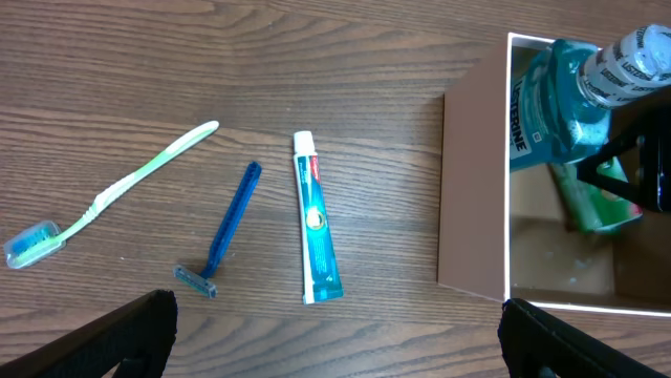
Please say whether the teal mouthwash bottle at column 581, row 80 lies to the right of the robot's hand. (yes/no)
yes

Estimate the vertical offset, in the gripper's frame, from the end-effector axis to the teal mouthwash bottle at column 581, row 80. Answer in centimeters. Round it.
Move 4 cm up.

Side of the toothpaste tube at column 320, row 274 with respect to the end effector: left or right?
Left, judging by the image.

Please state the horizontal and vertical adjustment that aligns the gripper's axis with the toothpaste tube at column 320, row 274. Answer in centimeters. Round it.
Move 1 cm left and 12 cm down.

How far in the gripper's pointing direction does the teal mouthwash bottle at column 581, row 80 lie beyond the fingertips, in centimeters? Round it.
13 cm more.

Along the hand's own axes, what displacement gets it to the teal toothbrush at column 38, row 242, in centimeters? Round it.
Move 23 cm left, 8 cm down and 14 cm forward.

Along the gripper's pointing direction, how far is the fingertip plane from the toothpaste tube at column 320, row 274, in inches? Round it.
Roughly 6 in ahead of the tips.

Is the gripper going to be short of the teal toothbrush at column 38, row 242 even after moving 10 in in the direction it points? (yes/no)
no

